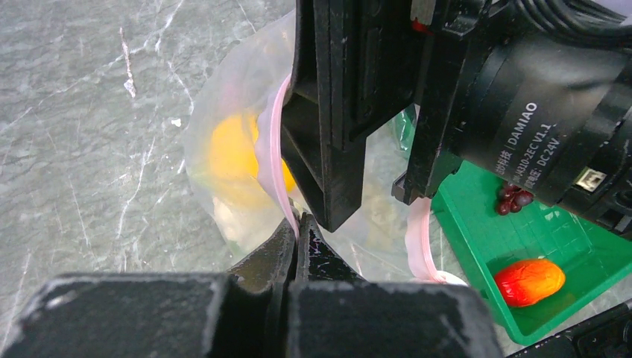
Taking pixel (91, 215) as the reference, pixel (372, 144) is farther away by 8.3 cm.
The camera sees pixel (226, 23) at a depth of 46.7 cm.
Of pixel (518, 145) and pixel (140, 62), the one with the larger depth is pixel (140, 62).
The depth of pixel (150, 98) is 42.6 cm.
